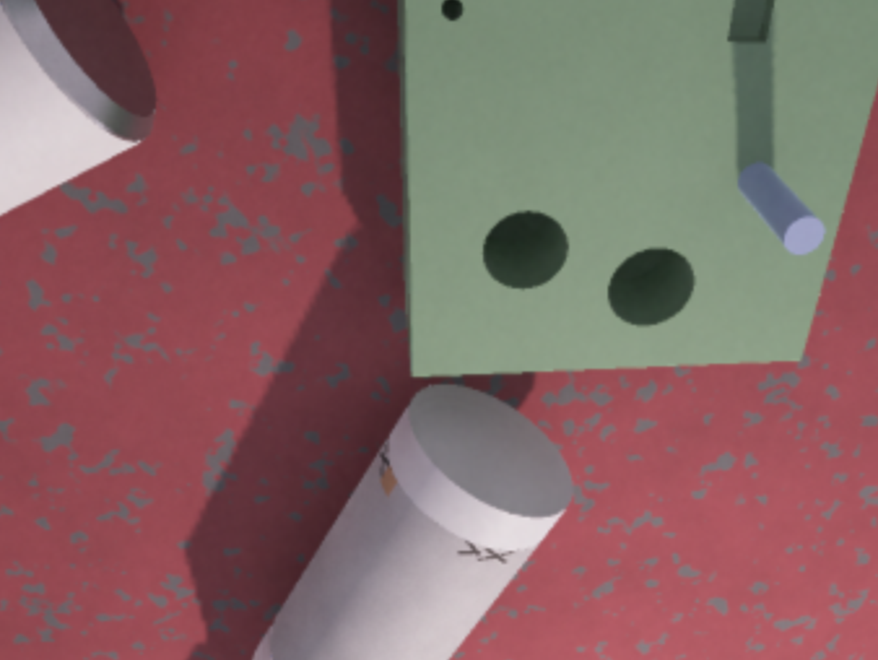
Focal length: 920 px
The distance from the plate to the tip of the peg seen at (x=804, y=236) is 0.033 meters.
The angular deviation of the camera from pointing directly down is 32 degrees.
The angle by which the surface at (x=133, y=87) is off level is 90 degrees.
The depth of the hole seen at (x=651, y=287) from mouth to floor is 0.028 meters.
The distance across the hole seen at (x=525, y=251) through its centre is 0.023 meters.
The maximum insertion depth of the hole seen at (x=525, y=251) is 0.029 meters.
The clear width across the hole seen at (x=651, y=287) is 0.025 meters.
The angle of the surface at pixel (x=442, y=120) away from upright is 90 degrees.
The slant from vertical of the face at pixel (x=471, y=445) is 0 degrees.
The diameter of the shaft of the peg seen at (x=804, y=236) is 0.010 meters.
